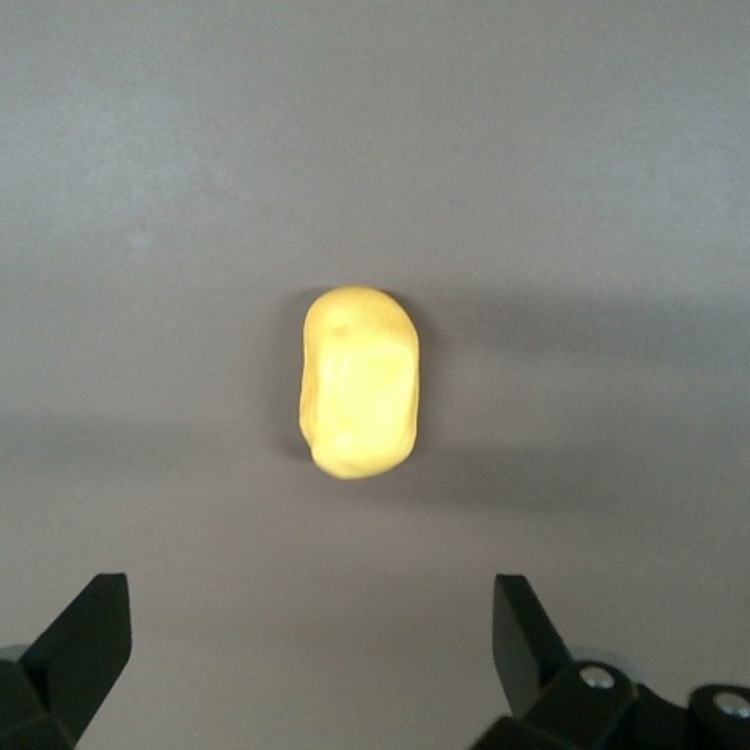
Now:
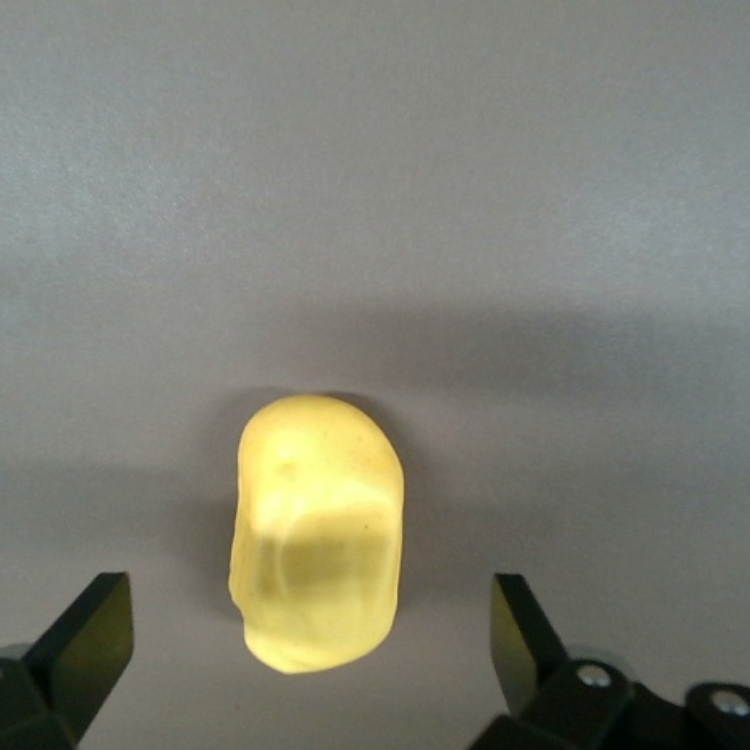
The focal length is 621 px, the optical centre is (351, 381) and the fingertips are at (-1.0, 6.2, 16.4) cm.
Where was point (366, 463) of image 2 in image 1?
[392, 326]
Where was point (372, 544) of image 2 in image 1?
[398, 384]
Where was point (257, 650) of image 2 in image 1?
[320, 458]
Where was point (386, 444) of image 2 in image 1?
[406, 317]
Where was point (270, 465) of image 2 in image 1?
[328, 329]
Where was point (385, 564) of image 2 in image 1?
[407, 399]
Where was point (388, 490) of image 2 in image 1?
[407, 345]
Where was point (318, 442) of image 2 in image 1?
[360, 312]
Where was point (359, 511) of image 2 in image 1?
[389, 358]
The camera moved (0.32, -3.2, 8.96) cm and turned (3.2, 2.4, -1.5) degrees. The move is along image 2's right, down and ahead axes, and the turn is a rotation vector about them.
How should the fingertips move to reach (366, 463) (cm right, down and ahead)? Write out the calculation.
In image 1: (392, 326)
Lens distortion: small
Corrected for the turn = (392, 326) rotated by (-3.2, -2.4, 1.5) degrees = (367, 362)
Disparity in y = 362 - 463 = -101 px
Pixels from centre = 362 - 381 = -19 px
Depth = (focal length * move down - pixels from centre * move ahead) / disparity = (621 * (-3.2) - (-19) * 8.96) / (-101) = (-1987.2 - (-170.24)) / (-101) = -1816.96 / (-101) = 18.0 cm
Right of the camera = (x - centre x) * depth / focal length = (366 - 351) * 18.0 / 621 = 0.4 cm
Down from the camera = (y - centre y) * depth / focal length = (463 - 381) * 18.0 / 621 = 2.4 cm
Offset = (right, down, depth) - fingertips = (0.4, 2.4, 18.0) - (-1.0, 6.2, 16.4) = (1.4, -3.8, 1.6) cm
Would closing now pinch that exact spot? no
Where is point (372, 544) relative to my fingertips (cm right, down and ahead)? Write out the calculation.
In image 1: (398, 384)
Lens distortion: small
Corrected for the turn = (398, 384) rotated by (-3.2, -2.4, 1.5) degrees = (371, 420)
Disparity in y = 420 - 544 = -124 px
Pixels from centre = 420 - 381 = 39 px
Depth = (focal length * move down - pixels from centre * move ahead) / disparity = (621 * (-3.2) - 39 * 8.96) / (-124) = (-1987.2 - 349.44) / (-124) = -2336.64 / (-124) = 18.8 cm
Right of the camera = (x - centre x) * depth / focal length = (372 - 351) * 18.8 / 621 = 0.6 cm
Down from the camera = (y - centre y) * depth / focal length = (544 - 381) * 18.8 / 621 = 4.9 cm
Offset = (right, down, depth) - fingertips = (0.6, 4.9, 18.8) - (-1.0, 6.2, 16.4) = (1.6, -1.3, 2.4) cm
Would closing now pinch that exact spot? no
